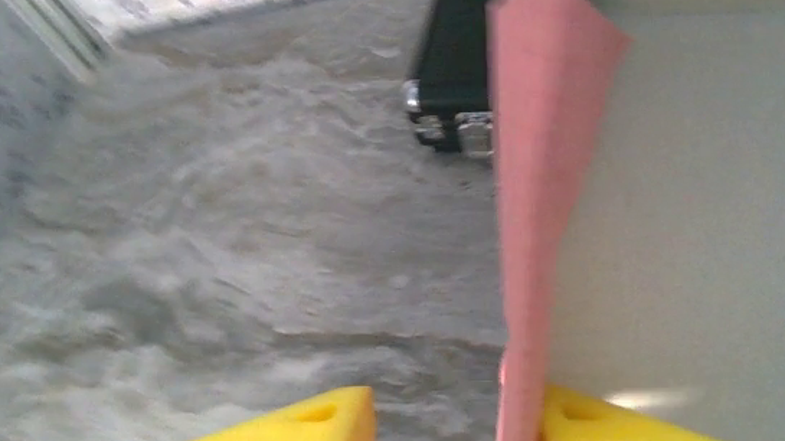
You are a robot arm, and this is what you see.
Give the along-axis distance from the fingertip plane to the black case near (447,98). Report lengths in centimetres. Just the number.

29.2

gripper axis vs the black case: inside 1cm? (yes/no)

no

